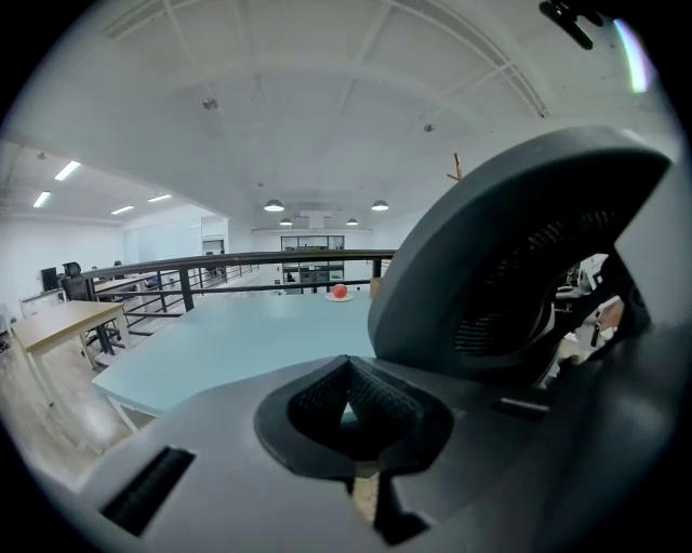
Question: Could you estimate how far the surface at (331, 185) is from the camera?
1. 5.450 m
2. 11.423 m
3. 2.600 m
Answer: 1. 5.450 m

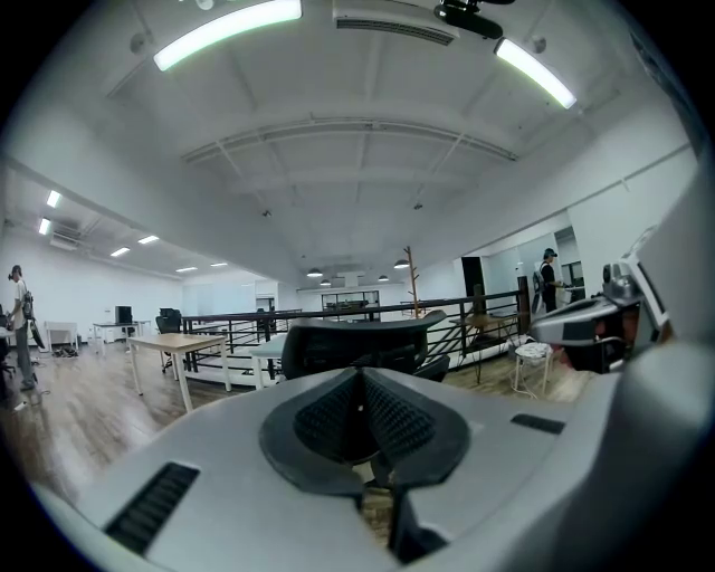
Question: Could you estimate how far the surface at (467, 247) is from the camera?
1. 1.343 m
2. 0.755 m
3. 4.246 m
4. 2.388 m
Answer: 3. 4.246 m

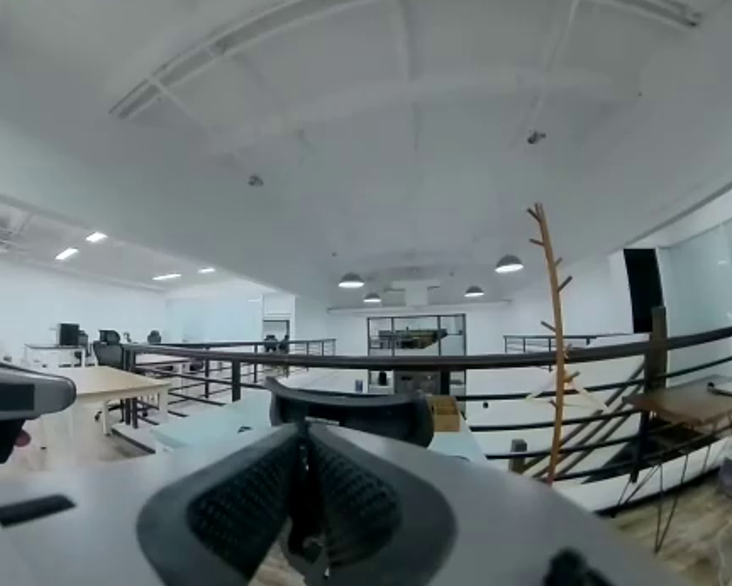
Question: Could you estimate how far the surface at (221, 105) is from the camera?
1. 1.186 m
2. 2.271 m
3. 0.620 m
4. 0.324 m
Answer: 2. 2.271 m

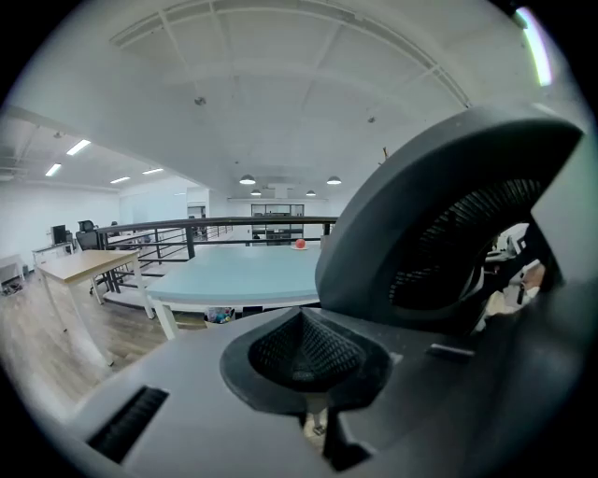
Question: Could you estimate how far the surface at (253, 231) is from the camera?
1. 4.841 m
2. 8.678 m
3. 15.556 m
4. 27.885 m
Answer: 2. 8.678 m

